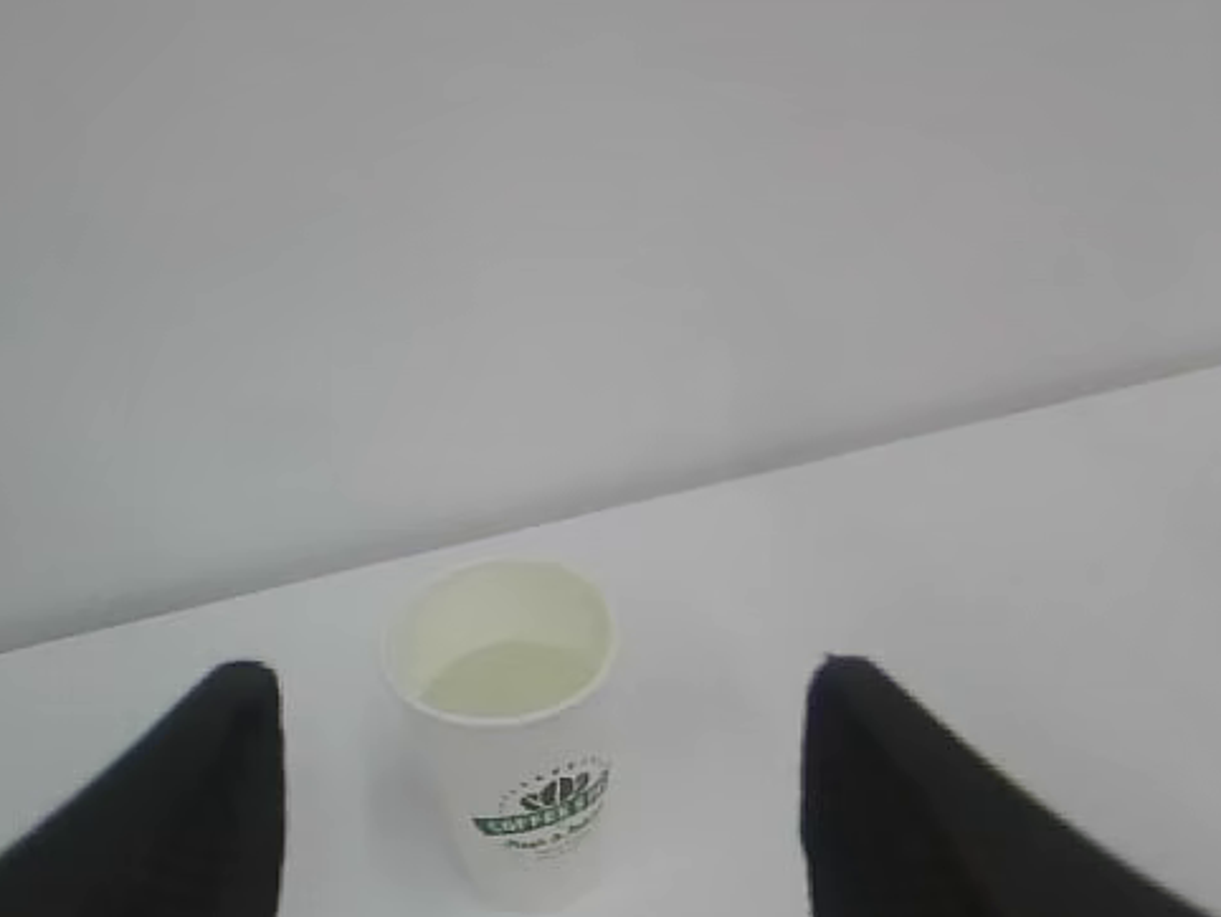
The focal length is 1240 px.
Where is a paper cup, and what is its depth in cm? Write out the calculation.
Location: (500, 657)
Opposite edges: (494, 902), (502, 562)
Span in the image = √((502 − 494)² + (902 − 562)²) = 340 px
True span ≈ 12.7 cm
Distance from the camera = focal length × true span / span in the image = 1240 × 12.7 / 340 = 46.3 cm
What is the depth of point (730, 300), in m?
0.637
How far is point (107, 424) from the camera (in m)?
0.595
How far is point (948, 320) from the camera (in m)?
0.678
